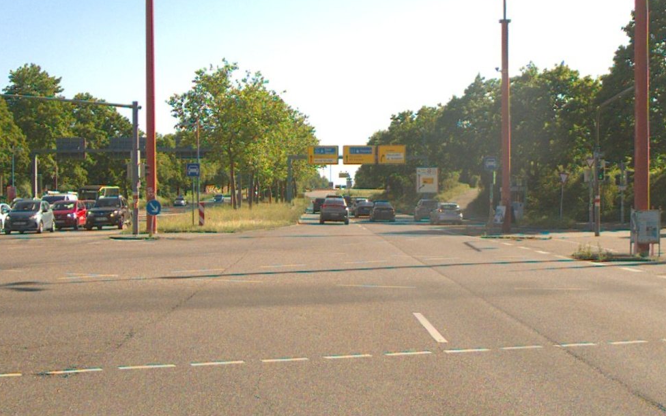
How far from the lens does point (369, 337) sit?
1267 centimetres

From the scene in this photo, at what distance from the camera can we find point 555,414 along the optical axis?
8293mm

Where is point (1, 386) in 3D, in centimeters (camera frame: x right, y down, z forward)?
(-285, 146, 944)

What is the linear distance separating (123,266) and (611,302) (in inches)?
489

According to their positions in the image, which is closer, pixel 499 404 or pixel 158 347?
pixel 499 404

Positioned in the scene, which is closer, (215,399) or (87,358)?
(215,399)

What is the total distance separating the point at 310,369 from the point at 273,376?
572 mm

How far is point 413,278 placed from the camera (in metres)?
21.7

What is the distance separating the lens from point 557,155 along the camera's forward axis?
7512cm

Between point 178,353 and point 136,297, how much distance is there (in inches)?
246

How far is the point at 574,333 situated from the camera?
13220 millimetres

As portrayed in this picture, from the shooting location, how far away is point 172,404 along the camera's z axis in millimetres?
8578

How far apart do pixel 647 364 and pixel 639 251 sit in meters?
20.6

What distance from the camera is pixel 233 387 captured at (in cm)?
936

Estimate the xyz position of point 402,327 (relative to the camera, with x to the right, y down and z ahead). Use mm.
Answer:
(868, 1412, 13742)

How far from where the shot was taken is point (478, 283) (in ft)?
68.3

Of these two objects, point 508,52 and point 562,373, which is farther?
point 508,52

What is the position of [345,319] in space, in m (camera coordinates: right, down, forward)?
(0.16, 1.39, 14.47)

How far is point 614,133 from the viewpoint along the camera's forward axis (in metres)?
67.2

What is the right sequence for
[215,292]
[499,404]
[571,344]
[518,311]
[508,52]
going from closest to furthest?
1. [499,404]
2. [571,344]
3. [518,311]
4. [215,292]
5. [508,52]

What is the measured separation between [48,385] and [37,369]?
37.3 inches

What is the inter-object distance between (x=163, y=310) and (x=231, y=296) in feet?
7.34

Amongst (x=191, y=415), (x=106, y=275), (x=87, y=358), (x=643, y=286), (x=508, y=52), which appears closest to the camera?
(x=191, y=415)
